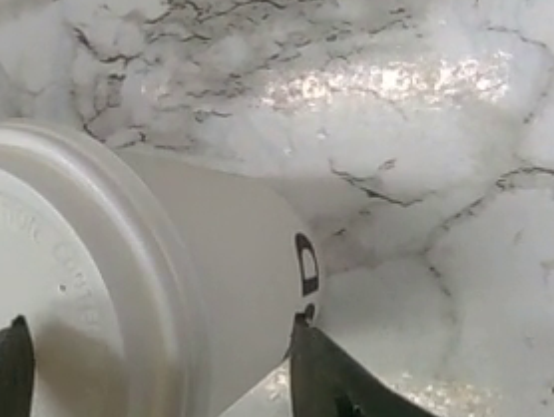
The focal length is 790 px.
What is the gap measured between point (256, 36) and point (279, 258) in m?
0.08

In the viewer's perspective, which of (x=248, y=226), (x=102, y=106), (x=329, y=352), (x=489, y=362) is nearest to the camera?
(x=329, y=352)

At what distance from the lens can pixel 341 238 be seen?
249 millimetres

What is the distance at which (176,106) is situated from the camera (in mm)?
271

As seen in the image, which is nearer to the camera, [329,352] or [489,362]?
[329,352]

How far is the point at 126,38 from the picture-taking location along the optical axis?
27.7 cm

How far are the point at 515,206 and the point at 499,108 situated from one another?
2.8cm

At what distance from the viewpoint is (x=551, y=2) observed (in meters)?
0.22

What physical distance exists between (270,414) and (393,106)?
108mm

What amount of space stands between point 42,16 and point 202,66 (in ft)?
0.24

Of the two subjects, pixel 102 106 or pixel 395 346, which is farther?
pixel 102 106

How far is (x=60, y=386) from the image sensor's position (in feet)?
0.48

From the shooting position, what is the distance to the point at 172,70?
10.63 inches

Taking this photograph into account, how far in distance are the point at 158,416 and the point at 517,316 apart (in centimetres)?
12.5

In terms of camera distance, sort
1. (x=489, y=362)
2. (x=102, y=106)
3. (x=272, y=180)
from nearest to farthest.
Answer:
(x=489, y=362)
(x=272, y=180)
(x=102, y=106)

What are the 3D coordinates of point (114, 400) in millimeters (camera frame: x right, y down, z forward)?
(-30, 35, 140)

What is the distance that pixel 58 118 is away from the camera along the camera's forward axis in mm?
291

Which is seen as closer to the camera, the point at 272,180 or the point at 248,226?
the point at 248,226

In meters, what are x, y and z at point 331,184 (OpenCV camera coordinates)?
(0.017, -0.007, 0.249)

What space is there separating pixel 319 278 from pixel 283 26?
80mm

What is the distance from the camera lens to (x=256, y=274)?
193 millimetres

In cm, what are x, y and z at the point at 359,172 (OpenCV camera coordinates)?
(2.5, -1.1, 24.5)

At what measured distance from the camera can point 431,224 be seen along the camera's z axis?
0.24 m
